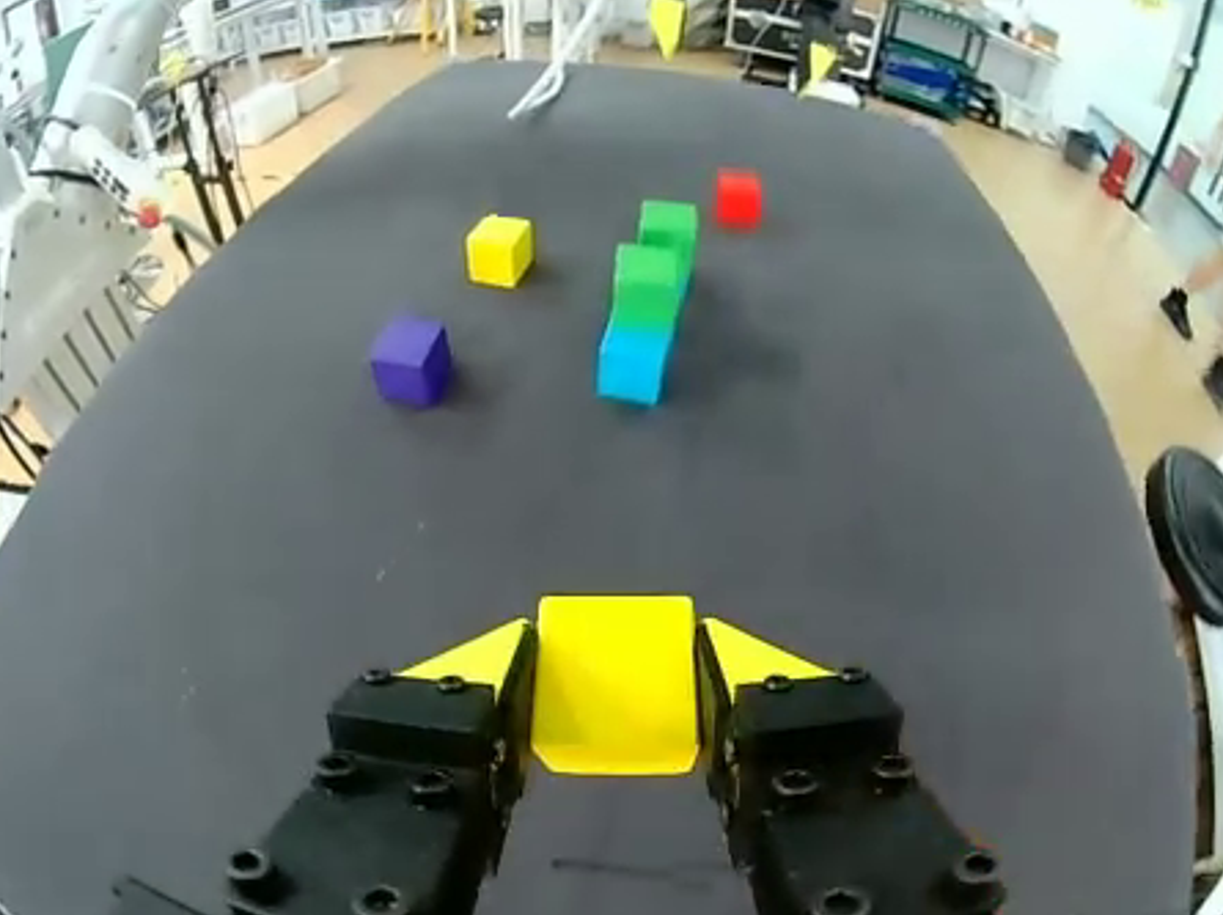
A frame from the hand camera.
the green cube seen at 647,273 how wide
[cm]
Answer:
3 centimeters
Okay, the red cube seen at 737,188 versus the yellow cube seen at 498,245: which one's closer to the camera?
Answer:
the yellow cube
